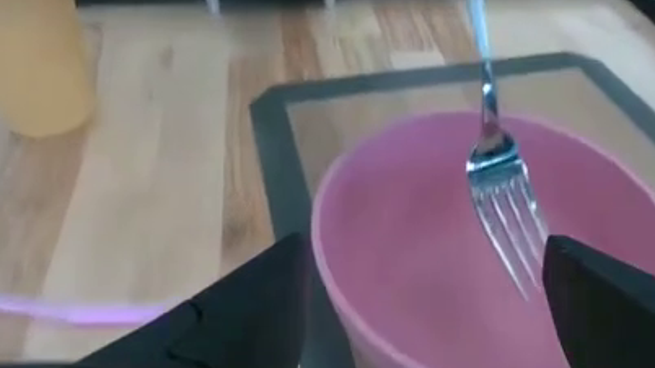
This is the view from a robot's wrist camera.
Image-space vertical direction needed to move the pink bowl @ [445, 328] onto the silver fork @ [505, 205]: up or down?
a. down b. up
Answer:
b
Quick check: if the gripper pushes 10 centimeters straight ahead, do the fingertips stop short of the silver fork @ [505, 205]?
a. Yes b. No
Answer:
b
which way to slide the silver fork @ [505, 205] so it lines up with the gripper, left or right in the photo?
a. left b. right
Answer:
a
